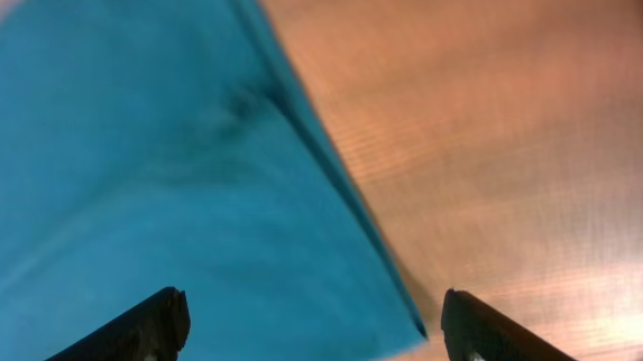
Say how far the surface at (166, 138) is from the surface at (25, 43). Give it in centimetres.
Measured in 3D, the distance from the surface at (166, 138) to the surface at (25, 43) is 12.6 centimetres.

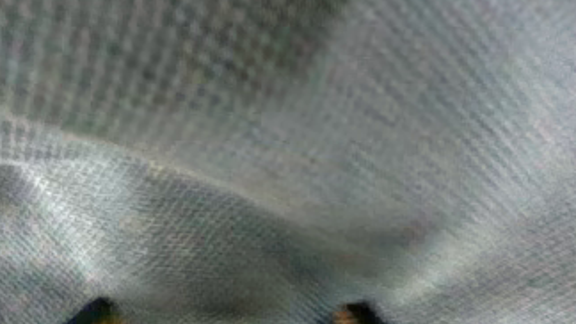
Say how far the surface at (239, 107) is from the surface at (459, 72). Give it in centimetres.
Measured in 3D, the distance from the surface at (239, 107) to the surface at (459, 72) is 2.9 centimetres.

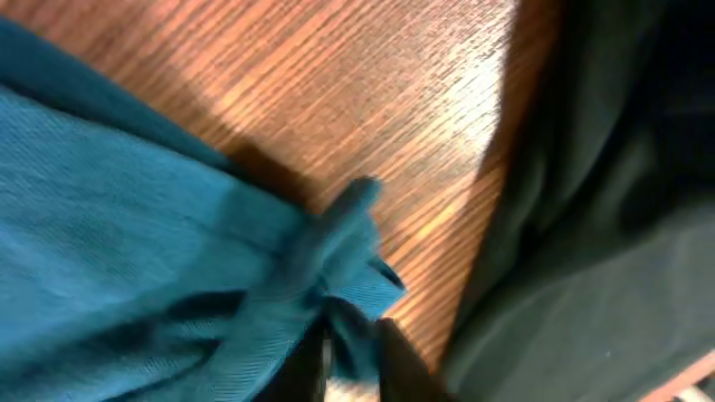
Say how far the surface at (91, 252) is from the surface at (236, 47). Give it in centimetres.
Measured in 3D, the distance from the surface at (91, 252) to the surface at (236, 47) is 7.9 centimetres.

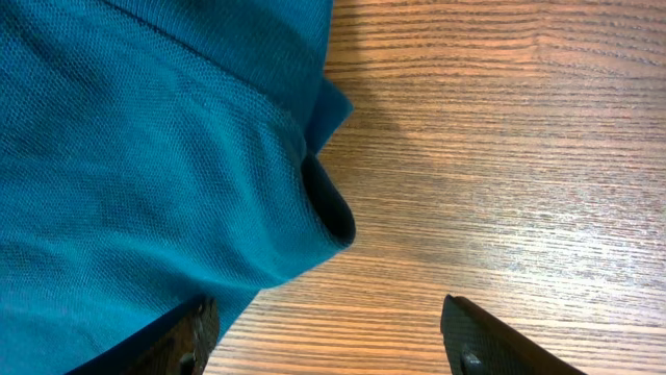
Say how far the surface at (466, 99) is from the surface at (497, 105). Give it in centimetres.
Measured in 3D, the distance from the surface at (466, 99) to the surface at (497, 105) is 1.2 centimetres.

